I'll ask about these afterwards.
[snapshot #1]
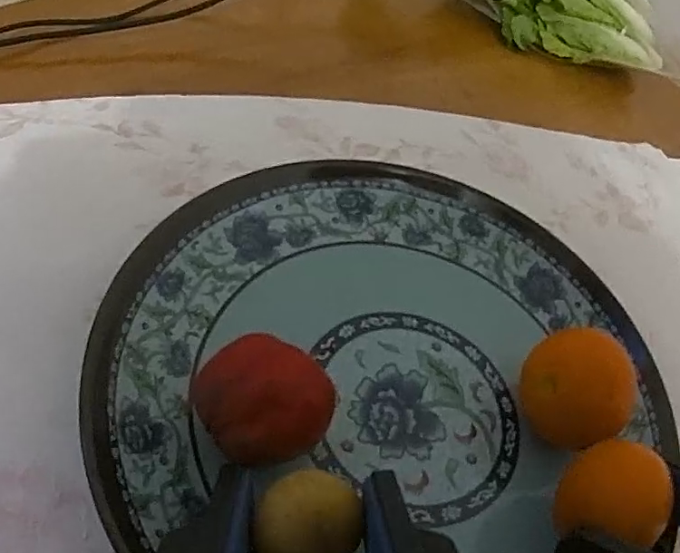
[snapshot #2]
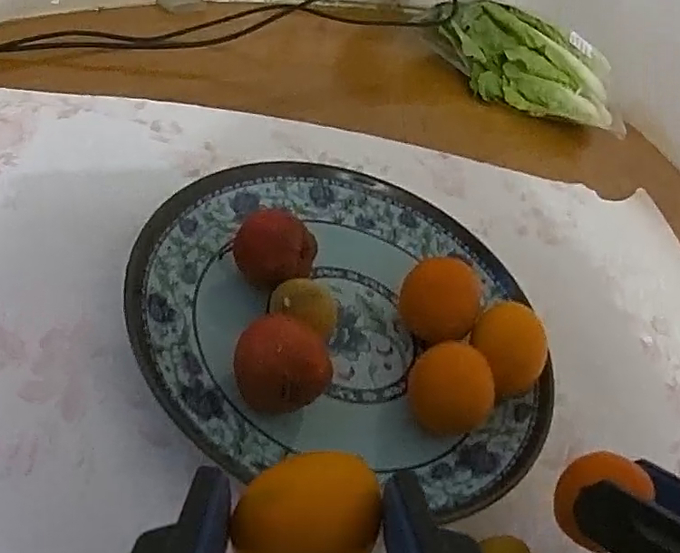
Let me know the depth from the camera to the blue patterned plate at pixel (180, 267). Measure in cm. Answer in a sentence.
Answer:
The depth is 20.9cm.
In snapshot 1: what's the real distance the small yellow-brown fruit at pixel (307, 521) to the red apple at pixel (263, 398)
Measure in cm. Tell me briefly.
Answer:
About 2.8cm, straight-line.
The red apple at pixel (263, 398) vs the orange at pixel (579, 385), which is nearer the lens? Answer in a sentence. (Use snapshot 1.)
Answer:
The red apple is the nearer one.
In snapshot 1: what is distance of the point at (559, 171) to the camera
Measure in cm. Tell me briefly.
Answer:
27.3cm.
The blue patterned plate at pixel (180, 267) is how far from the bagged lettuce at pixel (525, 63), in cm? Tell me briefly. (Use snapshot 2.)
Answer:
About 41.4cm, straight-line.
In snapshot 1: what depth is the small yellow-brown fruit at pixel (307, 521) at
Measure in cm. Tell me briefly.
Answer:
10.3cm or so.
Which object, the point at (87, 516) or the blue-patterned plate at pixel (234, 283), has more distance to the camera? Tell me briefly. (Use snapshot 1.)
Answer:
Probably the blue-patterned plate at pixel (234, 283).
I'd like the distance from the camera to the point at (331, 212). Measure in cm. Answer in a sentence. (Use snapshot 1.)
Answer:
That's 18.9cm.
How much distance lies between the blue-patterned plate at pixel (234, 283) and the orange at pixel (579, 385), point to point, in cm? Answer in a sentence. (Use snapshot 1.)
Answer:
My estimate is 10.3cm.
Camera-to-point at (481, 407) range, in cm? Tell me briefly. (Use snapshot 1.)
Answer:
Somewhere near 15.8cm.
